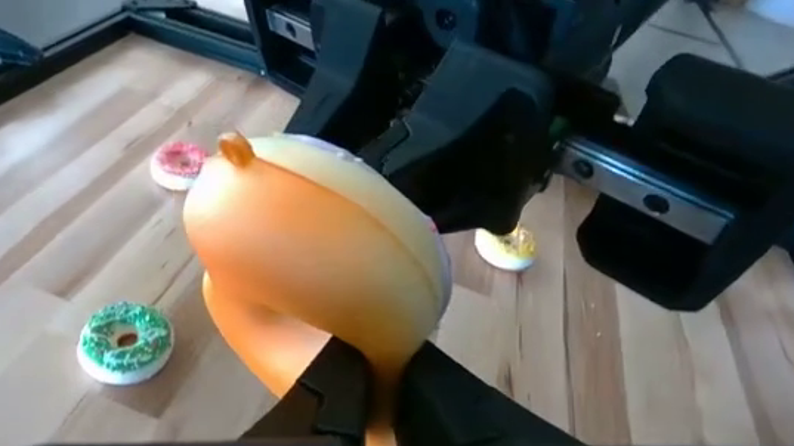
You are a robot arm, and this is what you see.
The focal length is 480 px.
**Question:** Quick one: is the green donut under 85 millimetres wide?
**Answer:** yes

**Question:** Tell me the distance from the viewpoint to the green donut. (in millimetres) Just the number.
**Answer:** 259

